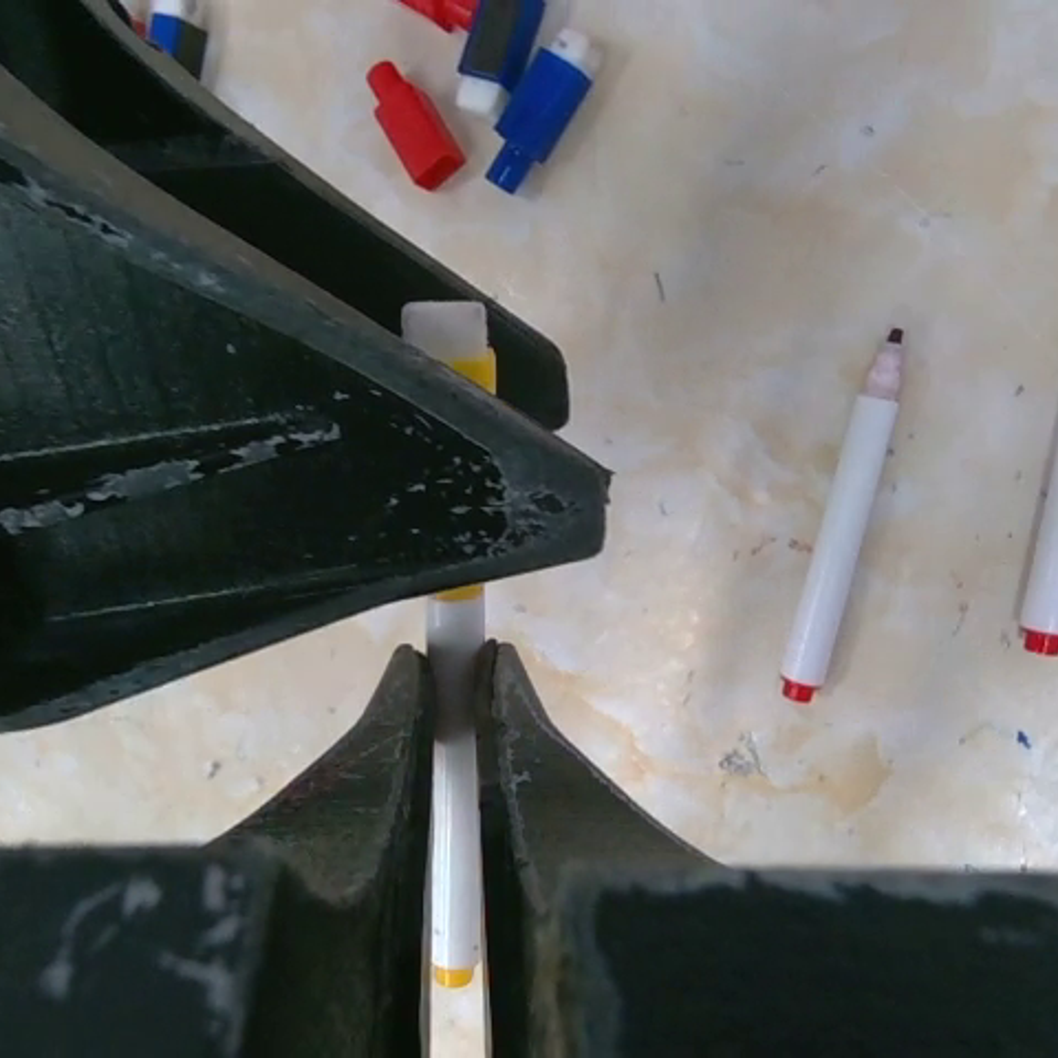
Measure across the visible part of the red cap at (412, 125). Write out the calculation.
Actual size ≈ 3.6 cm
Opposite edges: (376, 64), (445, 179)
Size in the image = √((445 - 376)² + (179 - 64)²) = 134 px
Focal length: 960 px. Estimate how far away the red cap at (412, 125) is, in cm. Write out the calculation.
Distance from the camera = focal length × actual size / size in the image = 960 × 3.6 / 134 = 25.8 cm
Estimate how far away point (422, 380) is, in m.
0.10
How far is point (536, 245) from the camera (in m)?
0.25
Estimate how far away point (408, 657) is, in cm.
13.3
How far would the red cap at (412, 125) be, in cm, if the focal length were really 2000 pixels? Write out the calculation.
Distance from the camera = focal length × actual size / size in the image = 2000 × 3.6 / 134 = 53.7 cm
